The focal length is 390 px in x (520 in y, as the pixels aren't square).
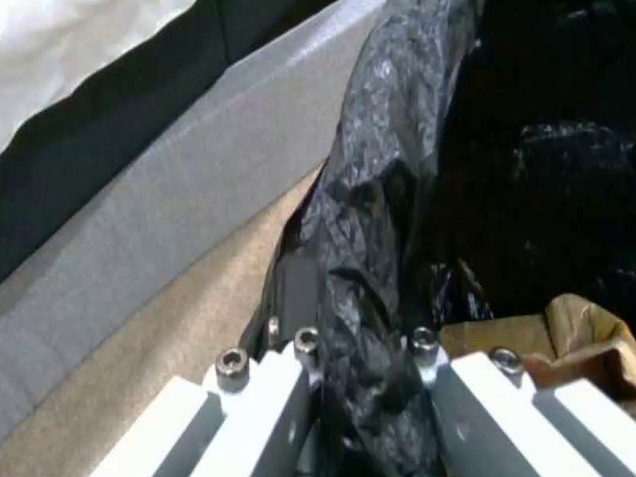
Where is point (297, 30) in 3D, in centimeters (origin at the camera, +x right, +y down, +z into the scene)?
(-2.9, -22.1, 54.5)

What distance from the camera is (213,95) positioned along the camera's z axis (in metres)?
0.48

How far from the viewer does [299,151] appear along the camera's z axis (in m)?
0.62

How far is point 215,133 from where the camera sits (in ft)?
1.60

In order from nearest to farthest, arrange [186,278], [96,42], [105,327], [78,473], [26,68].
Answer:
[26,68]
[96,42]
[78,473]
[105,327]
[186,278]

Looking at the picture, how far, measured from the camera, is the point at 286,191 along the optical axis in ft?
2.10

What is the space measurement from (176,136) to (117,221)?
0.10m

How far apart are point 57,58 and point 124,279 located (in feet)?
0.83

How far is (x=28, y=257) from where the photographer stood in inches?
13.92

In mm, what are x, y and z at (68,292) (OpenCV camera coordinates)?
(-288, 47, 428)

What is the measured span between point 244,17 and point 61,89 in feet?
0.78

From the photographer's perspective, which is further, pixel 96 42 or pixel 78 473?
pixel 78 473

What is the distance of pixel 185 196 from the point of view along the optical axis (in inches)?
19.59

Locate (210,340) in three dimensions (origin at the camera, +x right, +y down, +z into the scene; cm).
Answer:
(-14.7, 10.4, 51.3)

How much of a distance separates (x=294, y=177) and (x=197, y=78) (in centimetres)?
22.3

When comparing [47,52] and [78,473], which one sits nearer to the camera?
[47,52]

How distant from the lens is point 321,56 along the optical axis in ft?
1.84

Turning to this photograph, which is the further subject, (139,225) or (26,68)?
(139,225)

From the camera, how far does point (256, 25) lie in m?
0.49

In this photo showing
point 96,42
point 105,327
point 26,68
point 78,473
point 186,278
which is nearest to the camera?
point 26,68

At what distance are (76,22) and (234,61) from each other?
0.24m

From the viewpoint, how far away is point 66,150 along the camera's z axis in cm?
34.5

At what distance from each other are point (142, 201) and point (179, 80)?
0.12 metres
